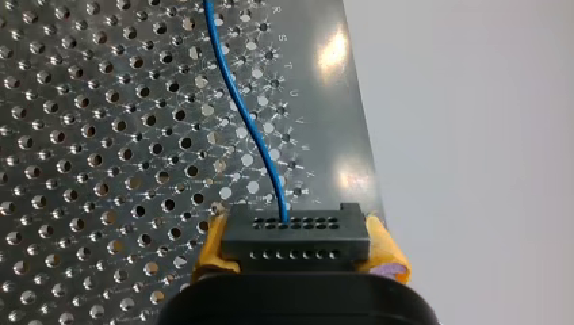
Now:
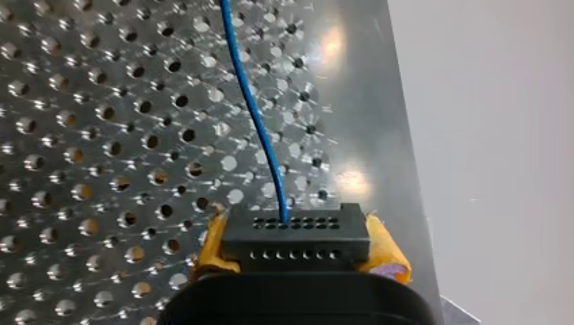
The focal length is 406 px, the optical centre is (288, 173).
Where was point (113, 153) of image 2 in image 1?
[125, 158]
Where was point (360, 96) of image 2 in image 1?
[328, 109]
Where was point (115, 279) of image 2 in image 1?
[129, 259]
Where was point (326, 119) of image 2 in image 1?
[299, 129]
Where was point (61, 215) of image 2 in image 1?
[85, 209]
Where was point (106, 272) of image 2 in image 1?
[121, 254]
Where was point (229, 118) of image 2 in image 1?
[219, 129]
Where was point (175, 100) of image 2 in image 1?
[174, 115]
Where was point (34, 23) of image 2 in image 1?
[59, 53]
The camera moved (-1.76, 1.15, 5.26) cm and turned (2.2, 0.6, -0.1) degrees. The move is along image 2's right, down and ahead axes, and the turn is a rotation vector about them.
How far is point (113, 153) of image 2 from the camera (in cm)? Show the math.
Match in image 1: (125, 158)
Lens distortion: small
Corrected for the turn = (125, 158) rotated by (-2.2, -0.6, 0.1) degrees = (120, 173)
Parallax in y = 173 - 153 = 20 px
Pixels from centre = 173 - 173 = 0 px
Depth = (focal length · move down - pixels from centre · move ahead) / parallax = (406 · 1.15 - 0 · 5.26) / 20 = (466.9 - 0) / 20 = 466.9 / 20 = 23.3 cm
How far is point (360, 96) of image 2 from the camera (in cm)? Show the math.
Match in image 1: (328, 109)
Lens distortion: small
Corrected for the turn = (328, 109) rotated by (-2.2, -0.6, 0.1) degrees = (324, 125)
Parallax in x = 324 - 360 = -36 px
Pixels from centre = 324 - 288 = 36 px
Depth = (focal length · move right - pixels from centre · move ahead) / parallax = (406 · (-1.76) - 36 · 5.26) / (-36) = (-714.56 - 189.36) / (-36) = -903.92 / (-36) = 25.1 cm
